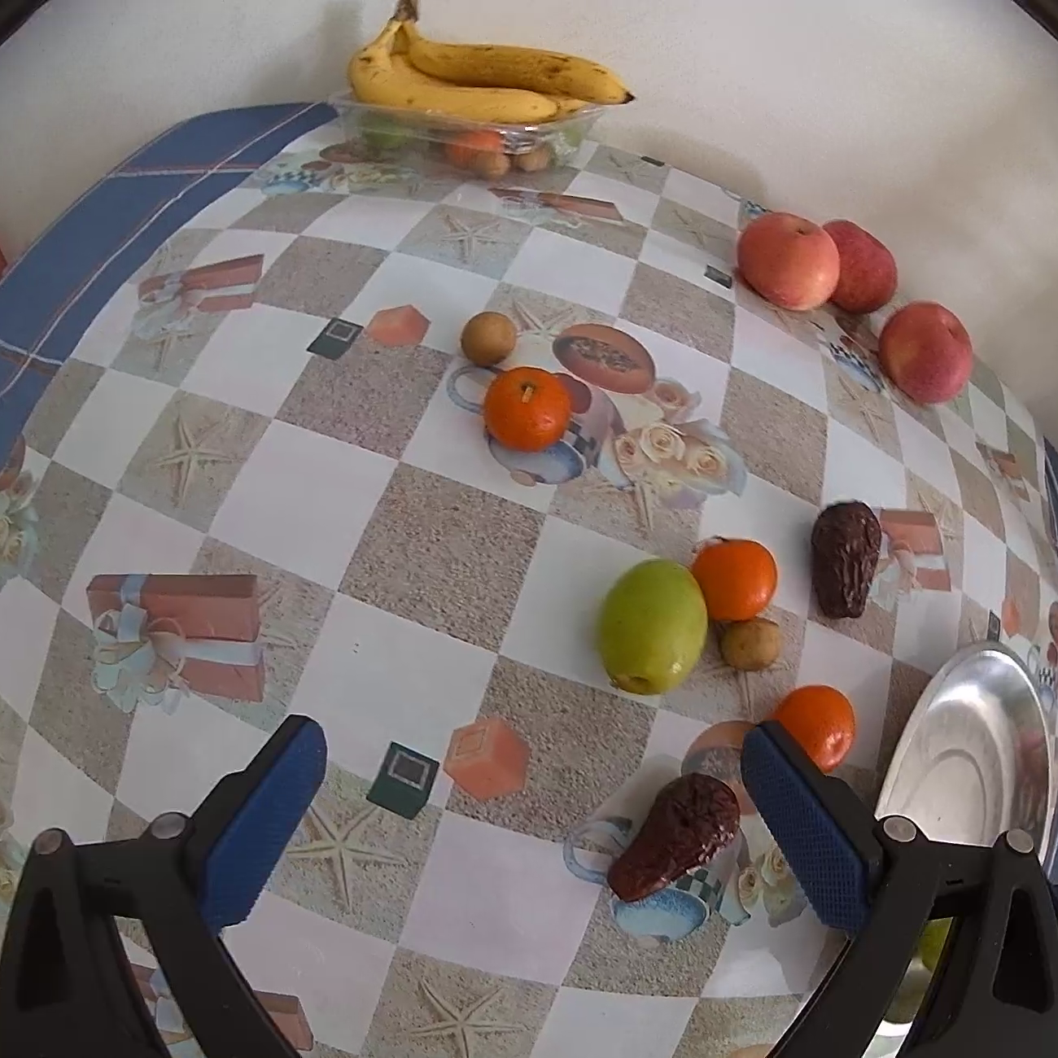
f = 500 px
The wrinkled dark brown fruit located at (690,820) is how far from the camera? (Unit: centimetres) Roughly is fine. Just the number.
16

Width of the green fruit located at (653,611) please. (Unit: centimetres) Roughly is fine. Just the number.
4

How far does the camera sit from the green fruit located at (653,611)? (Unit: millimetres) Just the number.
166

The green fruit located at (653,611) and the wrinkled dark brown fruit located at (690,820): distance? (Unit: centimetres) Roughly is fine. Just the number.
8

